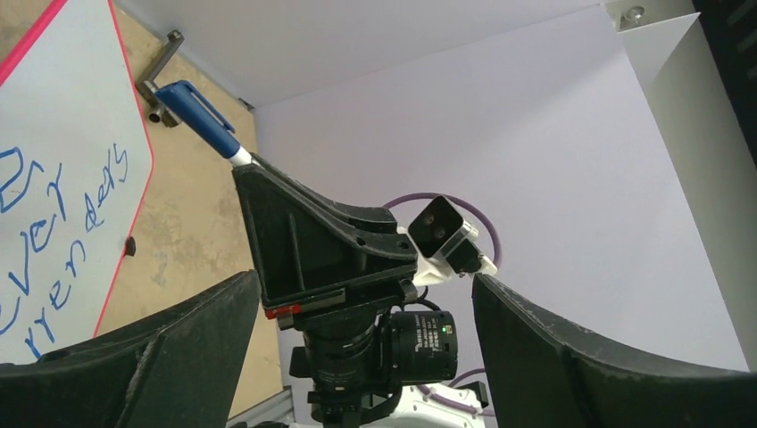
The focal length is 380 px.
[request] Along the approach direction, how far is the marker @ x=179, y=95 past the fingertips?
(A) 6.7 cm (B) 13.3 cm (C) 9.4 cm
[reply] A
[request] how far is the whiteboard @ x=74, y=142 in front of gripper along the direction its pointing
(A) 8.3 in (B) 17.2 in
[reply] A
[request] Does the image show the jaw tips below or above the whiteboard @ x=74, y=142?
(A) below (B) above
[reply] A
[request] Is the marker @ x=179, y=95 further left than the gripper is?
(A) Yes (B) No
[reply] A
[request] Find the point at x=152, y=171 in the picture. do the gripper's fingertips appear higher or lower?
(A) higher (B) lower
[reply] B
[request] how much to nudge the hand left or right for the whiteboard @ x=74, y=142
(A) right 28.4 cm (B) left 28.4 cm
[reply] B
